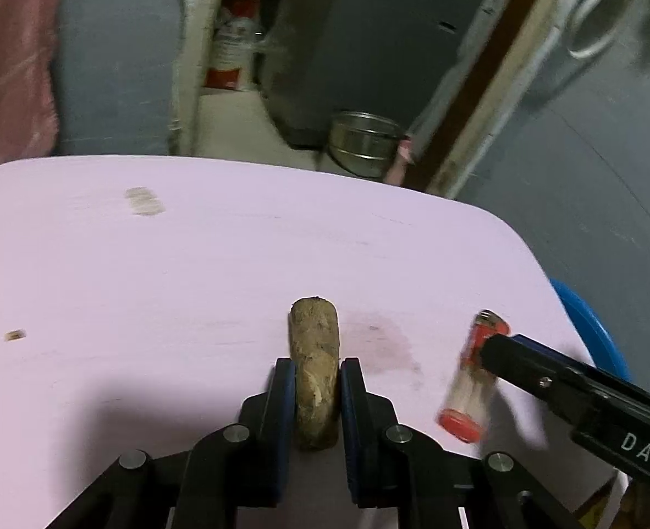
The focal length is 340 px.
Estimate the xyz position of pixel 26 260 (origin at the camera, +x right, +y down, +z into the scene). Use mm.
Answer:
(-137, -4, 110)

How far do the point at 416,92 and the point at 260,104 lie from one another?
25.16 inches

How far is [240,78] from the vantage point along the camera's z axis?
1.302 meters

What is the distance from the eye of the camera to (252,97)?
1.318 metres

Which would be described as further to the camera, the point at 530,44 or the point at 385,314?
the point at 530,44

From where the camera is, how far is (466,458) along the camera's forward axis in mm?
70

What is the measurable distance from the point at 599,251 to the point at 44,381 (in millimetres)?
907

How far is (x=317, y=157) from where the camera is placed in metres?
1.136

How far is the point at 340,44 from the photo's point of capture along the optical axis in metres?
0.842

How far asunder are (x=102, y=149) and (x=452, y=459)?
695mm

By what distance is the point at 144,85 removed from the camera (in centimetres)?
46.0

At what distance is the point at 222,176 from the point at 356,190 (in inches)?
3.44

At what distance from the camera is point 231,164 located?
195mm

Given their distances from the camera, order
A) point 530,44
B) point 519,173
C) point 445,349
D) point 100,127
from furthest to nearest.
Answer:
point 519,173 → point 530,44 → point 100,127 → point 445,349

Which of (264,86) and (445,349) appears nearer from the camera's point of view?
(445,349)

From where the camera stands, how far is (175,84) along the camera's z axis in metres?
0.483

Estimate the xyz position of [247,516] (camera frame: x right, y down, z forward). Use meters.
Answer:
(-0.025, 0.082, 0.086)

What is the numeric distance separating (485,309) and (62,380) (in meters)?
0.220

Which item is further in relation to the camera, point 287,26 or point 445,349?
point 287,26

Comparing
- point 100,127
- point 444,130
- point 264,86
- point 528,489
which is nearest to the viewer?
point 528,489

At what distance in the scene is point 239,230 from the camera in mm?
164

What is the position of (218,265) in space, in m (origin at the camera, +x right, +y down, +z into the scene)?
(-0.048, 0.000, 0.147)

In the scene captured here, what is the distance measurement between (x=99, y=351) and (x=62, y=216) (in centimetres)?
8.0
